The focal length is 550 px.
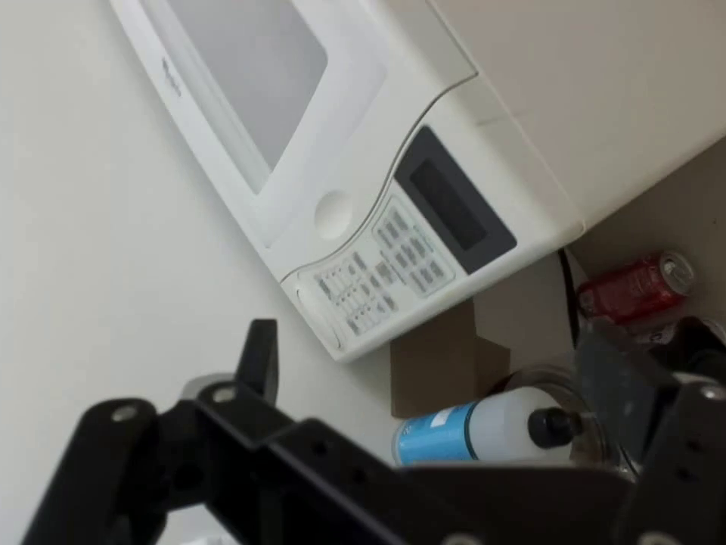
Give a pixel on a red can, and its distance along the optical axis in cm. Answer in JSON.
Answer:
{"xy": [626, 292], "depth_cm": 65.1}

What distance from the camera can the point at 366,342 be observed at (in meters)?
0.470

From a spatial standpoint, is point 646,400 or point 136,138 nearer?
point 646,400

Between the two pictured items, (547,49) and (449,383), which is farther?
(449,383)

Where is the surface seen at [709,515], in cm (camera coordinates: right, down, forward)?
(4.6, 3.2, 7.8)

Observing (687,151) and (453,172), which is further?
(687,151)

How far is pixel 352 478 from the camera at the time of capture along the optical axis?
8.4 centimetres

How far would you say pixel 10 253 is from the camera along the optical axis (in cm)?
45.0

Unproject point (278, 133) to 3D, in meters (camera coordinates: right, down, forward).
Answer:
(-0.069, -0.113, 0.447)

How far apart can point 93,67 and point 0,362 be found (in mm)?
304

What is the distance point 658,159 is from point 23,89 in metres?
0.532

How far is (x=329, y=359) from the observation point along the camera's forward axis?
0.550 m

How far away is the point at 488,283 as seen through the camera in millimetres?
347

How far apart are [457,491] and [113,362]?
0.435 metres

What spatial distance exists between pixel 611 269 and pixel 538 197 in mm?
479

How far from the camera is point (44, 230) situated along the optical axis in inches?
18.47

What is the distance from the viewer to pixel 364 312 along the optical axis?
451 millimetres

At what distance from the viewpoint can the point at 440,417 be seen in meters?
0.467
